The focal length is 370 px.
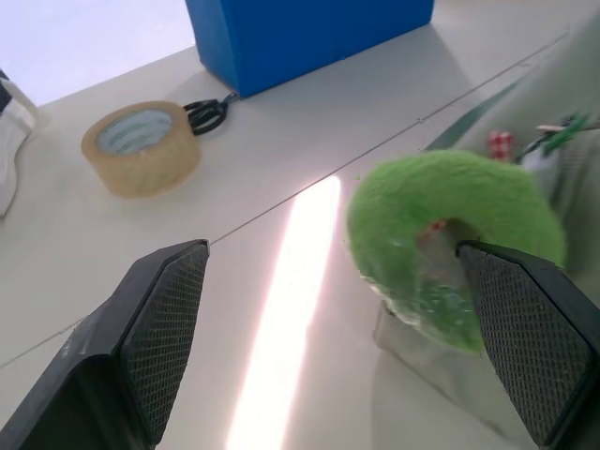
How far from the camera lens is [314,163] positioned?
0.36m

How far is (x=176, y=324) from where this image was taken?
7.7cm

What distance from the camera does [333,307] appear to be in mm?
250

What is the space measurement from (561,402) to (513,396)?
0.01m

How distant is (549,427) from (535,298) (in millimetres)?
23

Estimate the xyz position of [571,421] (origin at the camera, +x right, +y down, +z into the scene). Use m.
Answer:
(0.046, 0.033, 0.062)

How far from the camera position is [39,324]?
0.27 meters

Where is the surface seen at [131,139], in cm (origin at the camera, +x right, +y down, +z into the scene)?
(-16.8, -8.9, 36.9)

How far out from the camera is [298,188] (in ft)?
1.12

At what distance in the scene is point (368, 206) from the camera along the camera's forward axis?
0.12m

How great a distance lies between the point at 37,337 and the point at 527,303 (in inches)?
12.06

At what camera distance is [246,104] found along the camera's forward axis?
46.3 centimetres

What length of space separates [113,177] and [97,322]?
0.33m

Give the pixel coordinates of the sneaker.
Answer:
(12, 141)

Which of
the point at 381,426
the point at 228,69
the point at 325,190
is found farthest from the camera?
the point at 228,69

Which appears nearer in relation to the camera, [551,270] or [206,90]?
[551,270]

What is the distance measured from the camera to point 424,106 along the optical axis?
0.41 meters

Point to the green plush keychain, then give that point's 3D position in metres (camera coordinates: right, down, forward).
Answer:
[451,238], at (0.047, 0.003, 0.115)

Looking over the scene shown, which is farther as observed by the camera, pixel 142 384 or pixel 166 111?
pixel 166 111
